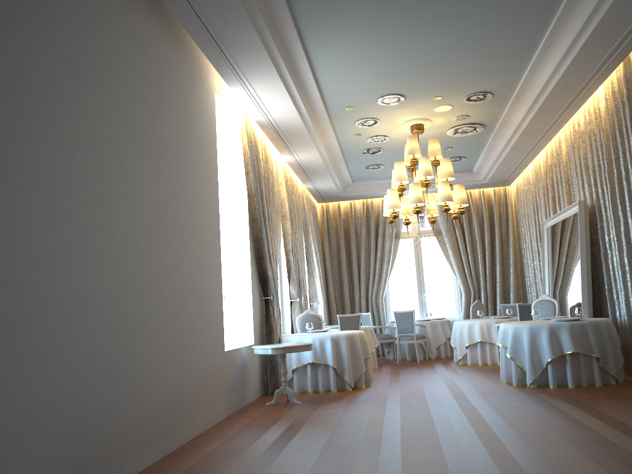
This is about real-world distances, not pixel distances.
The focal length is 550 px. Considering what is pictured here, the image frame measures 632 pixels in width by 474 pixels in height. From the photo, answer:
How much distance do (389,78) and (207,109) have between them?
8.56 feet

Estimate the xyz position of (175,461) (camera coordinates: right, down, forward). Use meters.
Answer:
(-1.17, 1.87, 4.56)

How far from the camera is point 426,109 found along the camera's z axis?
890 centimetres

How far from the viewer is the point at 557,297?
9813 mm

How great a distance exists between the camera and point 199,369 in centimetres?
574

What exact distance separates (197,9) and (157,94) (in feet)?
2.89

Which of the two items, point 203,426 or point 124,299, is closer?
point 124,299

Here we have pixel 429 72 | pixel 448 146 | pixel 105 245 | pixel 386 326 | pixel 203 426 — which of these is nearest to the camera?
pixel 105 245

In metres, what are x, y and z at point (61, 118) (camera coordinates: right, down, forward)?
(-1.69, -0.79, 3.64)

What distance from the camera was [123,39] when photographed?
4.64 m

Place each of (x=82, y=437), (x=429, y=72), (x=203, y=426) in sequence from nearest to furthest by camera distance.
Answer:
(x=82, y=437) < (x=203, y=426) < (x=429, y=72)

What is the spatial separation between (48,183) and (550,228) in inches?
362

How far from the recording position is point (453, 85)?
26.2ft

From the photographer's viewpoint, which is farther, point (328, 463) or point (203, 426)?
point (203, 426)

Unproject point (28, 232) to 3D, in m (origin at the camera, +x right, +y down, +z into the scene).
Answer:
(-1.69, -0.02, 3.22)

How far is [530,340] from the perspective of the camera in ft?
24.2

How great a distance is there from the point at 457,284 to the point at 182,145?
1008 cm

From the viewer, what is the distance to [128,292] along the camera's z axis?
14.3 ft

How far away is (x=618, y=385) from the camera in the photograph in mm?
7008

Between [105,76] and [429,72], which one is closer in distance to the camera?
[105,76]

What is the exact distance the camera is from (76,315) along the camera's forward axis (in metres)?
3.63

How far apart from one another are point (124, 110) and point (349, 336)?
4989mm

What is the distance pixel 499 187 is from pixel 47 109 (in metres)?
12.5
